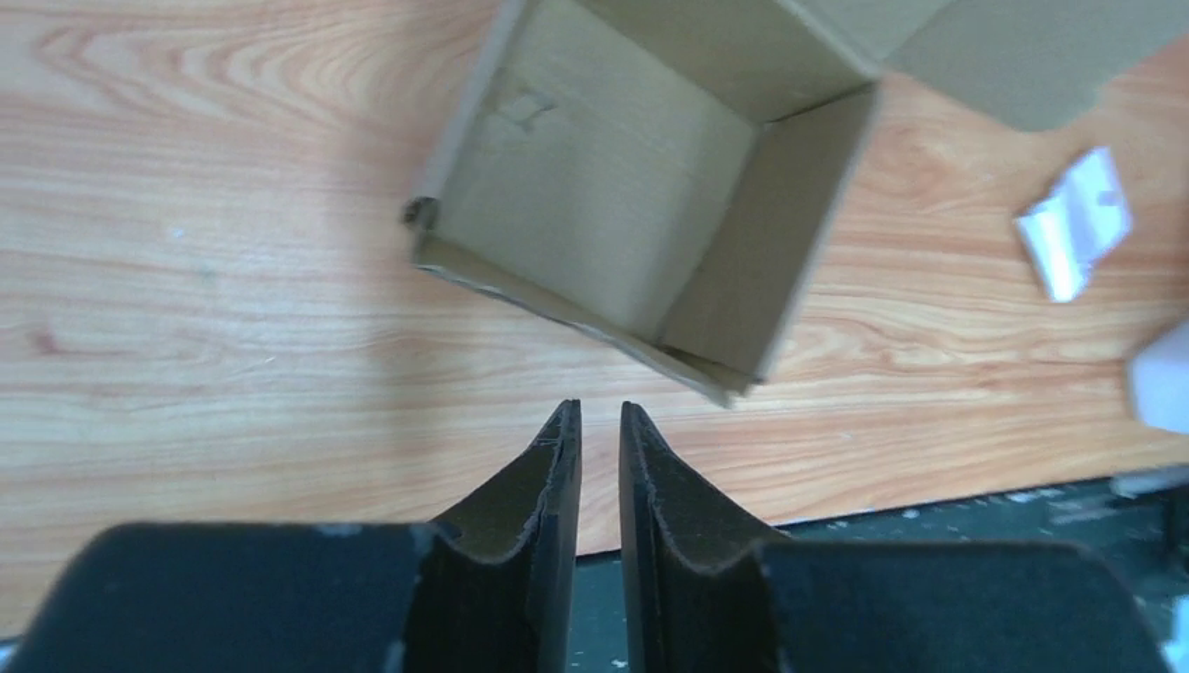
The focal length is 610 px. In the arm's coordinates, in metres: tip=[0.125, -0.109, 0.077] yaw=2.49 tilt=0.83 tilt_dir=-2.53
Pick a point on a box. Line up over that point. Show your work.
Box: pixel (641, 164)
Going straight down, the gripper lands at: (531, 367)
Error right in the picture ≈ 0.041 m
Error up in the picture ≈ 0.075 m
Picture right, in the arm's axes = (cos(yaw), sin(yaw)) = (cos(2.49), sin(2.49)) = (-0.795, 0.606)
Picture up, in the arm's axes = (-sin(yaw), cos(yaw)) = (-0.606, -0.795)
Move = error right × picture right + error up × picture up = 0.041 × (-0.795, 0.606) + 0.075 × (-0.606, -0.795) = (-0.078, -0.035) m
New position = tip + move = (0.125, -0.109) + (-0.078, -0.035) = (0.047, -0.144) m
Length of the move = √((-0.078)² + (-0.035)²) = 0.085 m
Lined up already (within 0.02 m)? 0.085 ≥ 0.02, so no
